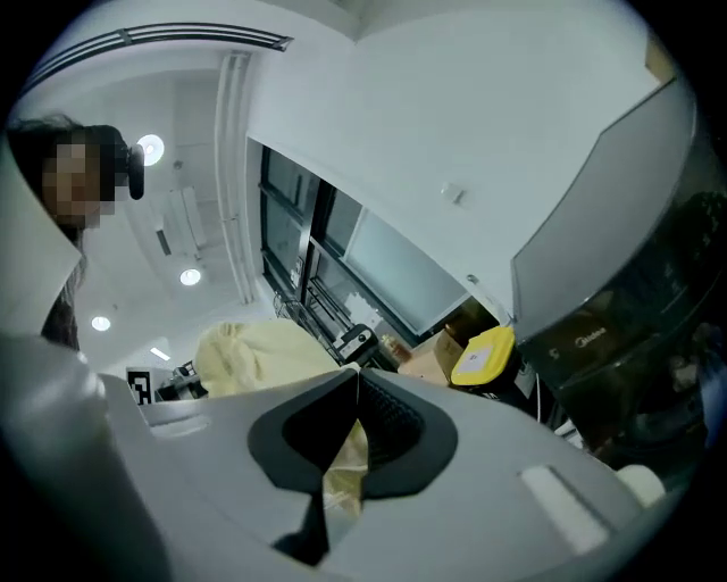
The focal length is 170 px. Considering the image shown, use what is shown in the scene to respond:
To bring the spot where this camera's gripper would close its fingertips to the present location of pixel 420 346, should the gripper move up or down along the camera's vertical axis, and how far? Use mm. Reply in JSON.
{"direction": "down", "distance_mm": 455}

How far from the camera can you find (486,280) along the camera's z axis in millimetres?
792

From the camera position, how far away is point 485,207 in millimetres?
674

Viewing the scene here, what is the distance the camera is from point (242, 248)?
140.84 inches

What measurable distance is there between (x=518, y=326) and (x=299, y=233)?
276.2cm

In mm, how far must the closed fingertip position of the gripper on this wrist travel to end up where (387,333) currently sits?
1960

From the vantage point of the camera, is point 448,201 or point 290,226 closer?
point 448,201

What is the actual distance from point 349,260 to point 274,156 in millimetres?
2328

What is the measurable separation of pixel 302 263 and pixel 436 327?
2.022m

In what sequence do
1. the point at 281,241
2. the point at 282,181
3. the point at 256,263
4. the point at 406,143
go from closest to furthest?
the point at 406,143 < the point at 282,181 < the point at 281,241 < the point at 256,263

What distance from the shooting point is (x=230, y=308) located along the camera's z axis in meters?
4.397

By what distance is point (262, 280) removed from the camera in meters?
4.240

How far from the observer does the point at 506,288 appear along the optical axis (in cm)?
73.1

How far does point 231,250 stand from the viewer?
334.7 centimetres

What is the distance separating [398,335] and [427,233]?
1.221 meters

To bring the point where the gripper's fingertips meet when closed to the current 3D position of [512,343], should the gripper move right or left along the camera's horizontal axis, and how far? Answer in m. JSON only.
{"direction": "right", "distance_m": 0.726}

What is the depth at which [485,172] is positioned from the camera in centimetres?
60.4

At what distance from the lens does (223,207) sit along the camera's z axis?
105.38 inches

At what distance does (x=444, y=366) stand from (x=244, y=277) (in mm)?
4842

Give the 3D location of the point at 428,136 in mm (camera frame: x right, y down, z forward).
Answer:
(361, -791, 690)

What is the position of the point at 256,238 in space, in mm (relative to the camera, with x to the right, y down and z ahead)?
(-2340, -1122, 3448)

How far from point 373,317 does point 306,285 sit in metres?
1.394

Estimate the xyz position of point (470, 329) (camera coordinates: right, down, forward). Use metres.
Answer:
(1.079, 0.402, 1.476)

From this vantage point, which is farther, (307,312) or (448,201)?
(307,312)

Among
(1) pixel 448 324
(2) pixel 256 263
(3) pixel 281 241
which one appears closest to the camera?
(1) pixel 448 324

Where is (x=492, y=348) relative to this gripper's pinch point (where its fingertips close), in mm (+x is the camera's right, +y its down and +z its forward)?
(670, 250, 600)
